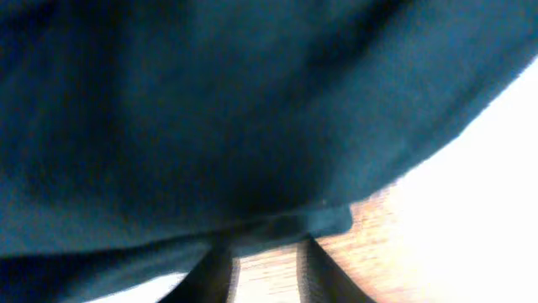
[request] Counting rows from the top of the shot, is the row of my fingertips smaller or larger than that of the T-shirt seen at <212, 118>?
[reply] larger
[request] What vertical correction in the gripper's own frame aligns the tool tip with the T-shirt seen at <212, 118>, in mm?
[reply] up: 46
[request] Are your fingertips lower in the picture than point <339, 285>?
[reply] no
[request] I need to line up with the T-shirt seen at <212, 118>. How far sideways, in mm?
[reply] left: 16
